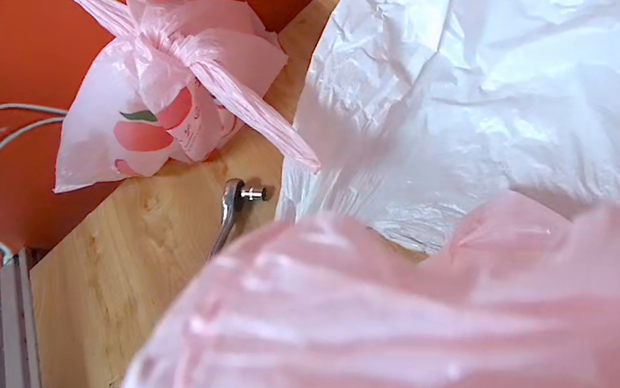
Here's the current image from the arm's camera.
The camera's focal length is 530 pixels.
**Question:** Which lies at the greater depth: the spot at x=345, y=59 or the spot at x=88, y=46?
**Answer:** The spot at x=88, y=46

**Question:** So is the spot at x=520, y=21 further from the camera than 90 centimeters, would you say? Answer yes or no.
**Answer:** No

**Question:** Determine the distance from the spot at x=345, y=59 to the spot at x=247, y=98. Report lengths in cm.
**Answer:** 10.3 centimeters

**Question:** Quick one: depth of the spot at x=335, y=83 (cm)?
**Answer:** 49.1 centimeters

